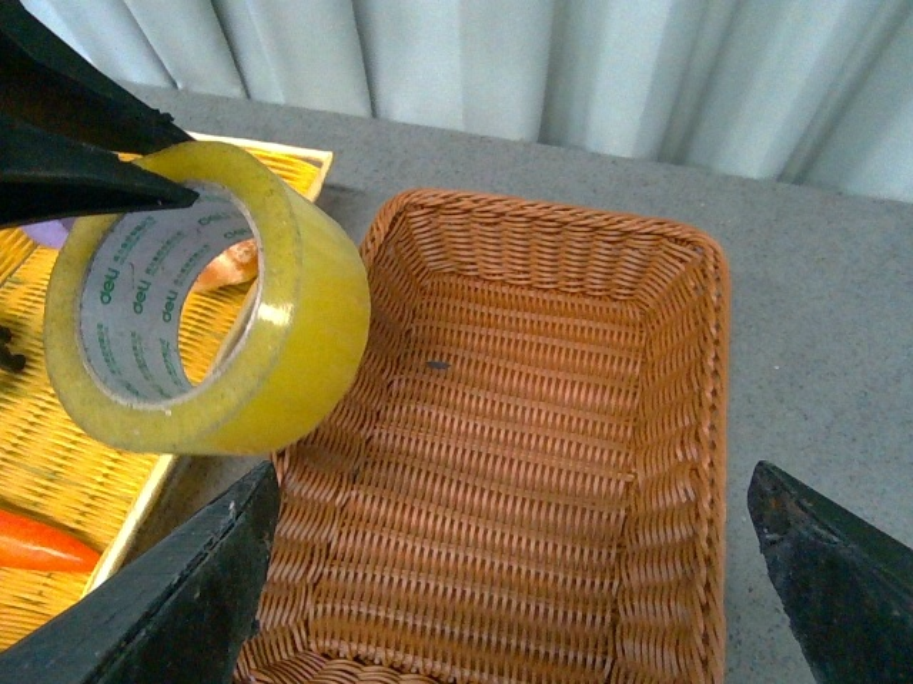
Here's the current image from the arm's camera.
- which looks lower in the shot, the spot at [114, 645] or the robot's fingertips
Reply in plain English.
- In the shot, the spot at [114, 645] appears lower than the robot's fingertips.
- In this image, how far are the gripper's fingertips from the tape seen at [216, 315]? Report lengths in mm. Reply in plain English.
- Distance from the fingertips to the tape seen at [216, 315]: 391 mm.
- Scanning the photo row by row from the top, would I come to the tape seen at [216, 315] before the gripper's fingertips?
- Yes.
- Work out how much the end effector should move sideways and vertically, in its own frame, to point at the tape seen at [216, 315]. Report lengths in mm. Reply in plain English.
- Move 195 mm left and 127 mm down.
